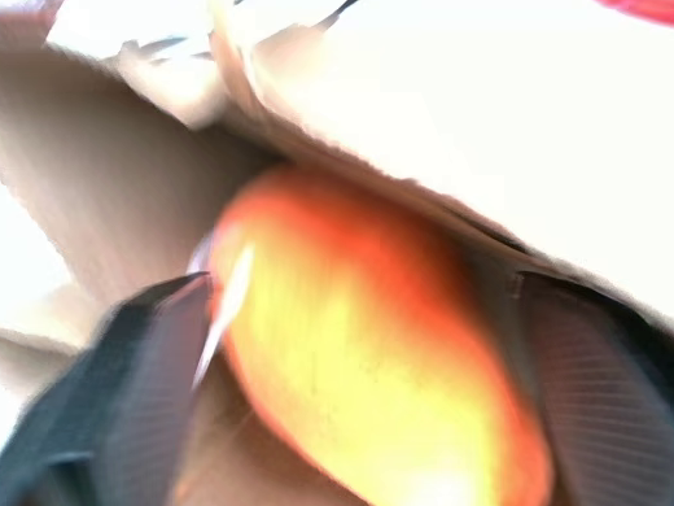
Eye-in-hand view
pixel (285, 358) range from camera - 95mm
d(pixel (638, 321), pixel (285, 358)) - 57mm
nearer of pixel (624, 334) and pixel (513, 283) - pixel (624, 334)
depth diff pixel (367, 260) - pixel (664, 419) - 36mm
